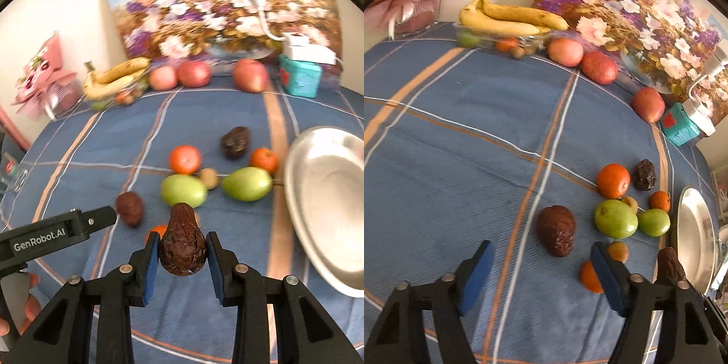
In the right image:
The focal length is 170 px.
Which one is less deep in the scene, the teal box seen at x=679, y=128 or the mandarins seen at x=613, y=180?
That's the mandarins.

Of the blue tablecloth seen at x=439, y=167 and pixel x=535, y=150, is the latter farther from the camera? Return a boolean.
true

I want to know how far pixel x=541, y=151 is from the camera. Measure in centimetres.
Around 18.7 centimetres.

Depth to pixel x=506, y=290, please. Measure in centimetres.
Depth: 12.2 centimetres.

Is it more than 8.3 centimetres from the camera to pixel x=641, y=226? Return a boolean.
true

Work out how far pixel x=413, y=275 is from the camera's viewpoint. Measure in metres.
Pixel x=413, y=275 sits about 0.097 metres away.

